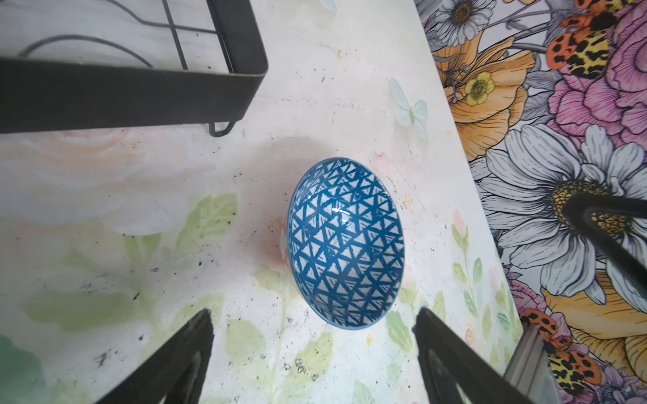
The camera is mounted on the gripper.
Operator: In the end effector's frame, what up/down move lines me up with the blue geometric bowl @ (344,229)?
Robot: Down 0.038 m.
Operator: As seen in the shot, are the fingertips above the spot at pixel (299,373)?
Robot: Yes.
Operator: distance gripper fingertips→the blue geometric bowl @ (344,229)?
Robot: ~0.128 m.
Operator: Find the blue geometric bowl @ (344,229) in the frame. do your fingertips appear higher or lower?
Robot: Lower.
